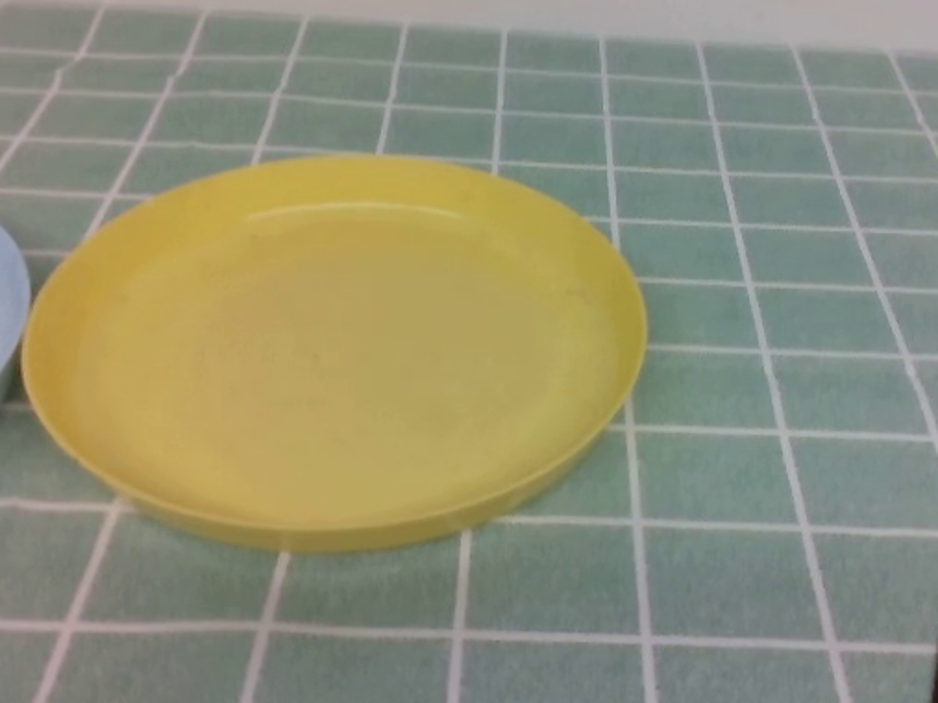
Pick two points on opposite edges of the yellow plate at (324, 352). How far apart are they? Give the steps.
True size ≈ 19.1 cm
Opposite edges: (24, 354), (642, 354)
Apparent size = 642 − 24 = 618 px
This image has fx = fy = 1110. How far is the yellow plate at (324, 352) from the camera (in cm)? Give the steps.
Depth = focal length × true size ÷ apparent size = 1110 × 19.1 ÷ 618 = 34.3 cm
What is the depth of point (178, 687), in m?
0.283
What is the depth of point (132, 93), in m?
0.503
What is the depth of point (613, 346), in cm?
38.4
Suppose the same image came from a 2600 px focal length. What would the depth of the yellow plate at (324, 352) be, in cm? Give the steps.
Depth = focal length × true size ÷ apparent size = 2600 × 19.1 ÷ 618 = 80.4 cm
